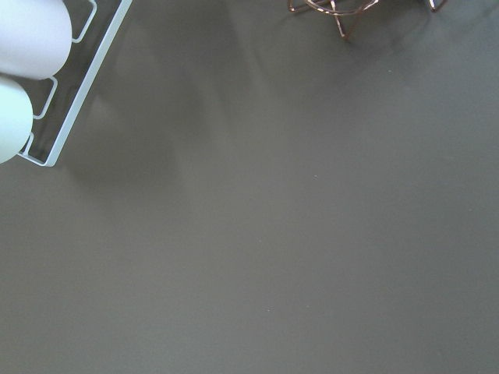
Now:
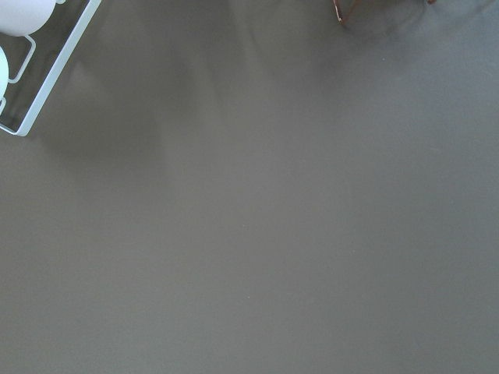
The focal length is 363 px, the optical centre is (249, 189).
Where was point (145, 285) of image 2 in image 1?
[168, 302]
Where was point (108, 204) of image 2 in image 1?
[131, 226]
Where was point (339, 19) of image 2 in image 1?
[342, 34]
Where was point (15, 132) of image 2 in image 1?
[43, 163]
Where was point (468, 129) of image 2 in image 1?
[481, 135]
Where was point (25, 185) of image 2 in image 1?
[54, 211]
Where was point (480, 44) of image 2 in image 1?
[490, 48]
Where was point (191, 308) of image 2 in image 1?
[212, 323]
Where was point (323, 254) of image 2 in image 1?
[339, 267]
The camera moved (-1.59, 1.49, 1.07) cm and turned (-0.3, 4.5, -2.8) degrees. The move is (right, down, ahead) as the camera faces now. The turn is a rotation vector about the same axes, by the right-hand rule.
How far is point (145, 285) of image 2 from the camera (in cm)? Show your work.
Same point in image 1: (168, 302)
Lens distortion: small
Without the rotation = (168, 302) rotated by (0.3, -4.5, 2.8) degrees = (132, 297)
Parallax in x = 132 - 145 = -13 px
Pixels from centre = 132 - 249 = -117 px
Depth = (focal length * move right - pixels from centre * move ahead) / parallax = (363 * (-1.59) - (-117) * 1.07) / (-13) = (-577.17 - (-125.19)) / (-13) = -451.98 / (-13) = 34.8 cm
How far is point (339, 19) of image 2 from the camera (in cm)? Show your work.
Same point in image 1: (342, 34)
Lens distortion: small
Without the rotation = (342, 34) rotated by (0.3, -4.5, 2.8) degrees = (320, 38)
Parallax in x = 320 - 339 = -19 px
Pixels from centre = 320 - 249 = 71 px
Depth = (focal length * move right - pixels from centre * move ahead) / parallax = (363 * (-1.59) - 71 * 1.07) / (-19) = (-577.17 - 75.97) / (-19) = -653.14 / (-19) = 34.4 cm
